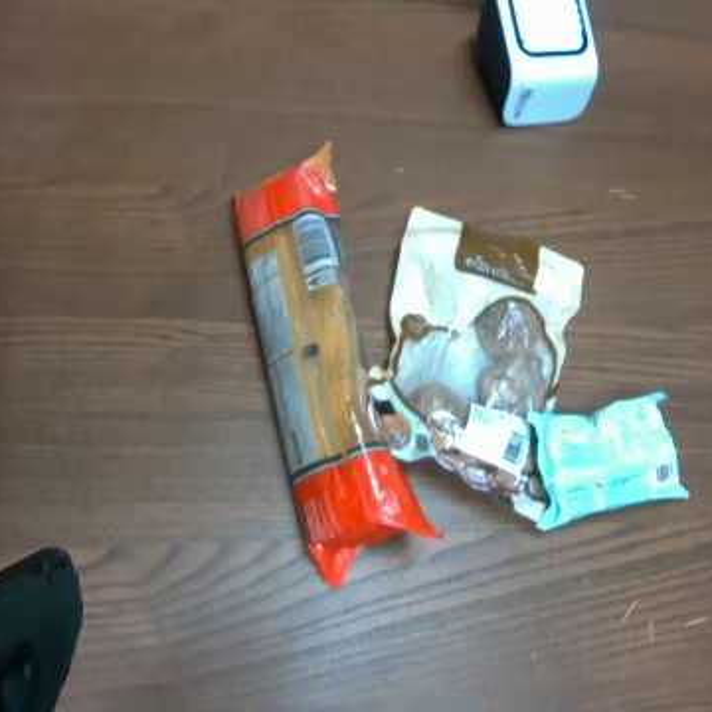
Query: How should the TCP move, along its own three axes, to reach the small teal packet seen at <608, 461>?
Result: 14.3 cm right, 19.4 cm down, 30.6 cm forward
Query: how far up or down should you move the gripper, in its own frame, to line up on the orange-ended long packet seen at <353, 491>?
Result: 17.2 cm down
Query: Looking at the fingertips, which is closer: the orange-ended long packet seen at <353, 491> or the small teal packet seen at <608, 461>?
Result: the orange-ended long packet
